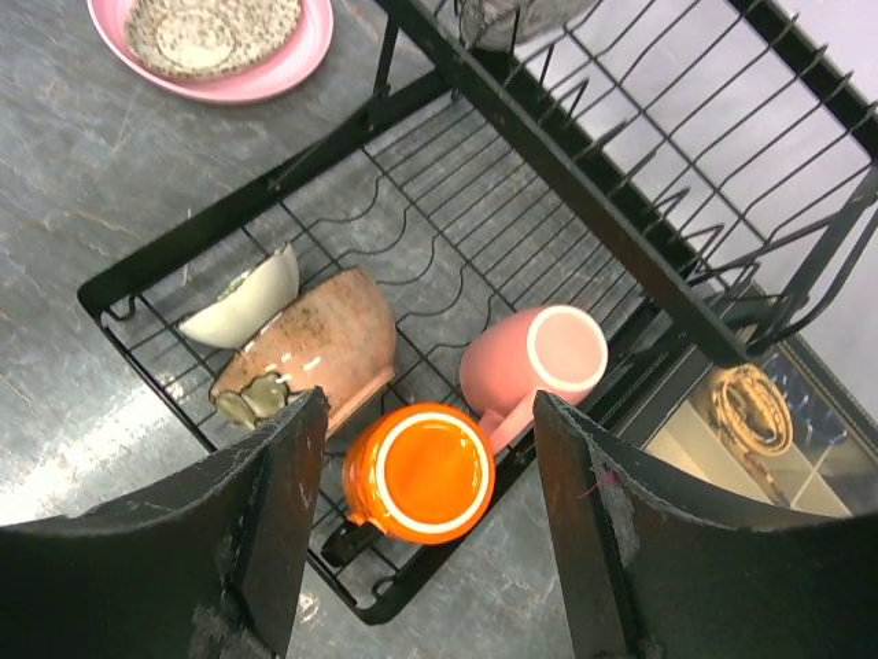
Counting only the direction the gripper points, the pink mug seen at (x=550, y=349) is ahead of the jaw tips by 13.3 centimeters.
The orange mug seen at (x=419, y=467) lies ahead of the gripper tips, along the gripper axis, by 6.5 centimeters.
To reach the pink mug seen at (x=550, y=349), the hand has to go right.
